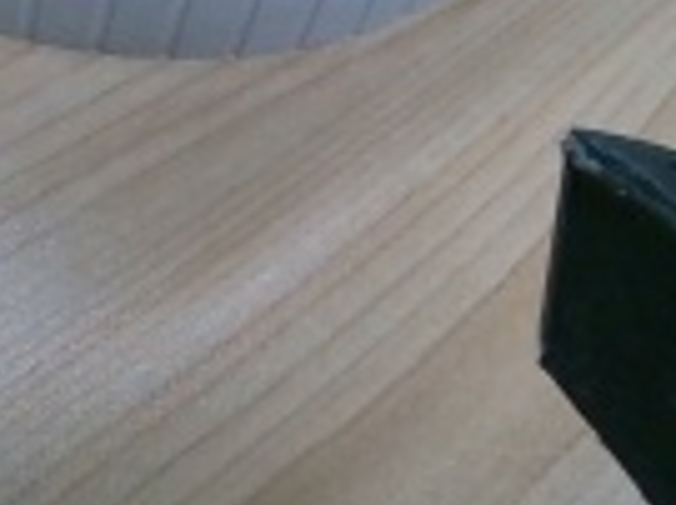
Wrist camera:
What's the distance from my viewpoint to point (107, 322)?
13.3 cm

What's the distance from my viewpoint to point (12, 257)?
13.2 cm

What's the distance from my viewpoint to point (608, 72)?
18.1 cm

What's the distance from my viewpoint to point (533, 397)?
14.8 cm

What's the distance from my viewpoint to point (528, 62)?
17.6 cm

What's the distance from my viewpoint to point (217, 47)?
15.5 cm

